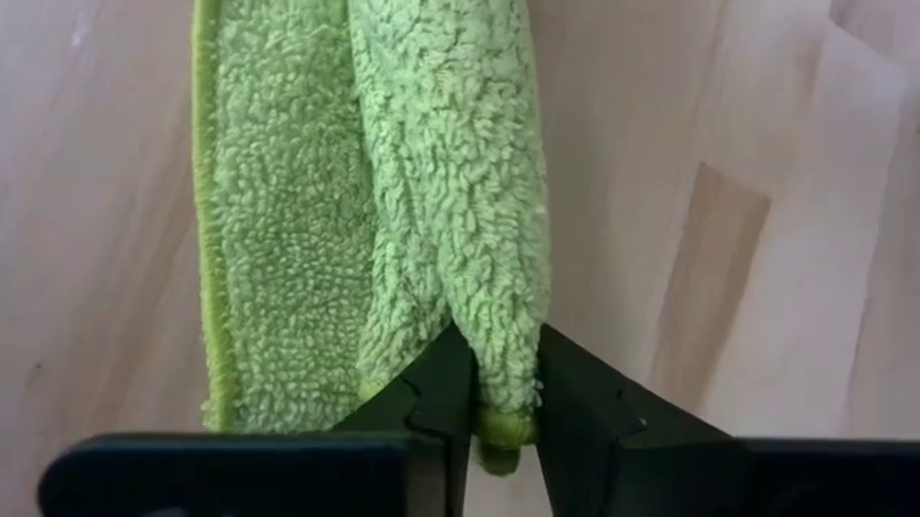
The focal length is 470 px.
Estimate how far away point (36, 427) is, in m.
0.097
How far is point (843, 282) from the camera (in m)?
0.152
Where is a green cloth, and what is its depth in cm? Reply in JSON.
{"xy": [371, 191], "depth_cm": 11.7}
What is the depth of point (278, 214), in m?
0.110
